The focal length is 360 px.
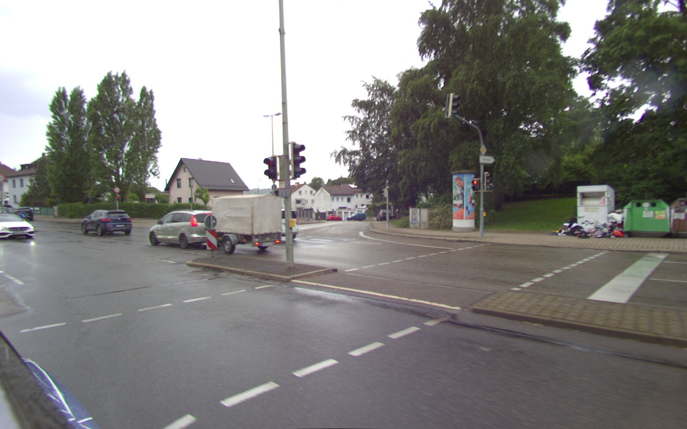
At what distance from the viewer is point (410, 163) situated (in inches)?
930

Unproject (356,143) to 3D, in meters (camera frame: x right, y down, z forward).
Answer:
(1.92, -7.10, 37.54)

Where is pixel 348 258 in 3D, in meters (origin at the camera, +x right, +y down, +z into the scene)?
(0.34, 1.45, 11.73)

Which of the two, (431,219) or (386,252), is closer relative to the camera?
(386,252)

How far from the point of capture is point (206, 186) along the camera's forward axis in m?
53.5

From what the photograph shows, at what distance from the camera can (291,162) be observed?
8.42 meters

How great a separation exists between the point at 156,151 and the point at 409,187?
32041 mm

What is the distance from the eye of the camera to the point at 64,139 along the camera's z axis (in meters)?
44.8

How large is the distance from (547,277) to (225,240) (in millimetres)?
11231

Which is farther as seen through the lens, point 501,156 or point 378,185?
point 378,185

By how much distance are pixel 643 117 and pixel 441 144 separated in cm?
1054

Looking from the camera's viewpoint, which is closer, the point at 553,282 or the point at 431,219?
the point at 553,282

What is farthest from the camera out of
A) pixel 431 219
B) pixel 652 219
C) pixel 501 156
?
pixel 431 219

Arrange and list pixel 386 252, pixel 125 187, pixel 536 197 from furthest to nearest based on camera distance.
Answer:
pixel 125 187, pixel 536 197, pixel 386 252

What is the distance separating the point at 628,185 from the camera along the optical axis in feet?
58.7

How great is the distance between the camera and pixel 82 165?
4367 centimetres

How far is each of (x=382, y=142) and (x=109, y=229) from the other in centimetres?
2568

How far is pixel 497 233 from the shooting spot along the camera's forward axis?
1959 centimetres

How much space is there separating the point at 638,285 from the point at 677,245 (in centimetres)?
891

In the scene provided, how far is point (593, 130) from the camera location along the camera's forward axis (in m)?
18.3

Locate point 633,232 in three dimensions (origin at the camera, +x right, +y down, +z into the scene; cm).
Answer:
(1228, 77, 1485)

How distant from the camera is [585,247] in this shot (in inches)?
544

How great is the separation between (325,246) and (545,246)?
9.24m
